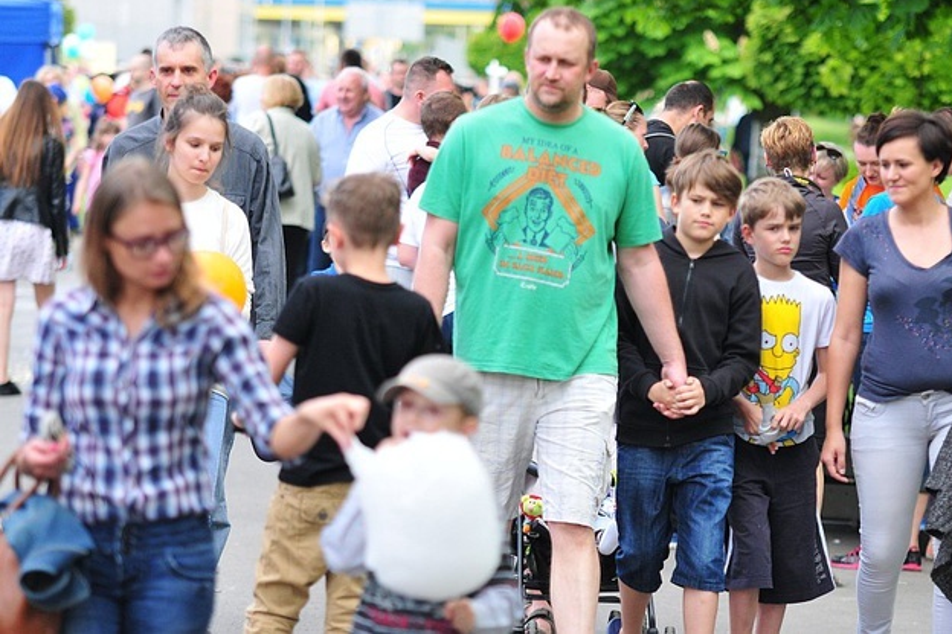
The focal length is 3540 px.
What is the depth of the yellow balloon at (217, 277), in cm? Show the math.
Edge pixels: (193, 253), (248, 294)
Actual size ≈ 20.2 cm
Apparent size = √((248 − 193)² + (294 − 253)²) = 69 px
Distance from the camera = focal length × actual size ÷ apparent size = 3540 × 20.2 ÷ 69 = 1036.3 cm
